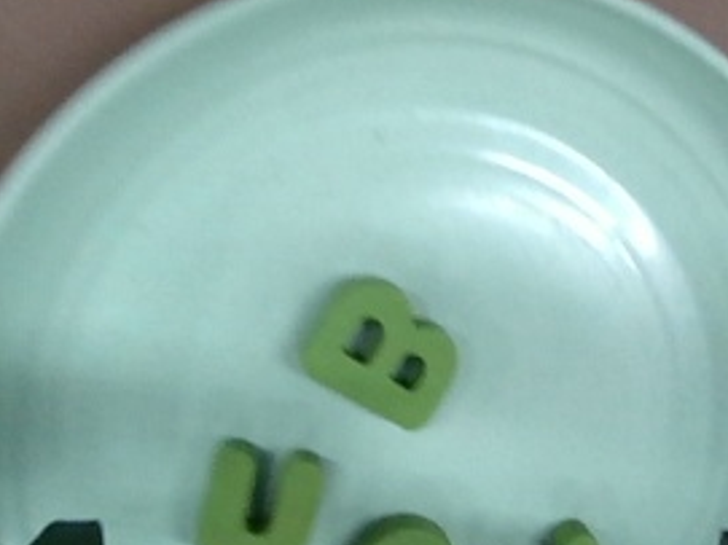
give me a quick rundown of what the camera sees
A pale green round plate with a raised rim fills most of the view, with a brownish surface showing at the top corners. A few green letter-shaped pieces lie on it, including a tilted B, and some are cut off at the bottom edge. Dark parts, likely the gripper, just show in the bottom corners.
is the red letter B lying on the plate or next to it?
The B is on the plate, but it's green, not red.
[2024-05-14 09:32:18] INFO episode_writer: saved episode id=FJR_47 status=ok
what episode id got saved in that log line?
The saved episode id is FJR_47.
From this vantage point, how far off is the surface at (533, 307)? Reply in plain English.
Seen from the camera, the surface at (533, 307) lies at a depth of 23cm.
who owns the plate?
can't tell from the photo
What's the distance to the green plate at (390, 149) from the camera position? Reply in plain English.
Looking through the camera, the green plate at (390, 149) is about 22cm away.
